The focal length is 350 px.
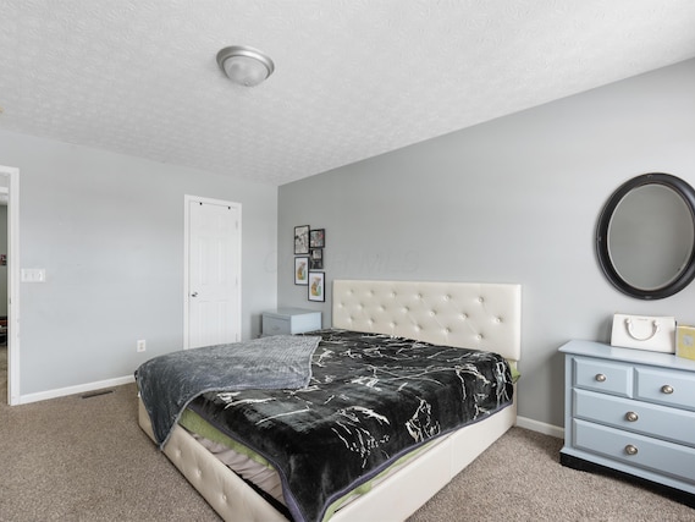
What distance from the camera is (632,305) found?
2.31 metres

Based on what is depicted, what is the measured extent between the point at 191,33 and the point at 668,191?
289 cm

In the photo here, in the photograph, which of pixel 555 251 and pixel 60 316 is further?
pixel 60 316

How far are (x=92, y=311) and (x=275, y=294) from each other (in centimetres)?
215

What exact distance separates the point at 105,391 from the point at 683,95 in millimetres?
5073

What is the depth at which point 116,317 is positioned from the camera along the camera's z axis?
363cm

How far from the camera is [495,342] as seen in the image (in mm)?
2759

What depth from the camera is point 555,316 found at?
2.59m

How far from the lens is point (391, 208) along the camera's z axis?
362 cm

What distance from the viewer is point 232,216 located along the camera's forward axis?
452 centimetres

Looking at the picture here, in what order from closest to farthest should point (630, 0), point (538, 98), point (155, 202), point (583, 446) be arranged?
1. point (630, 0)
2. point (583, 446)
3. point (538, 98)
4. point (155, 202)

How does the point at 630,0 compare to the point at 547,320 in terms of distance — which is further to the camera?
the point at 547,320

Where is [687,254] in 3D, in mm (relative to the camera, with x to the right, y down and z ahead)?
(2004, -36, 2128)

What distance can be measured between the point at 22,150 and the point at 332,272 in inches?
124

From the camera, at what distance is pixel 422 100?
2.56m

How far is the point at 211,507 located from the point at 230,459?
398 millimetres

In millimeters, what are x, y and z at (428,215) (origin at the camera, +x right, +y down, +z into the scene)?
(754, -424, 3332)

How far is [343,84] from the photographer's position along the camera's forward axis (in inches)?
91.3

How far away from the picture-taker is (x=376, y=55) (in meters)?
2.01

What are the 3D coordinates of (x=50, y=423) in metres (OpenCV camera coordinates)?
(-2.30, 1.26, 2.70)

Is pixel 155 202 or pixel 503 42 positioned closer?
pixel 503 42

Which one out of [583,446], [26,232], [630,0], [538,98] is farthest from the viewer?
[26,232]

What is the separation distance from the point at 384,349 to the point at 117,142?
3.10 m
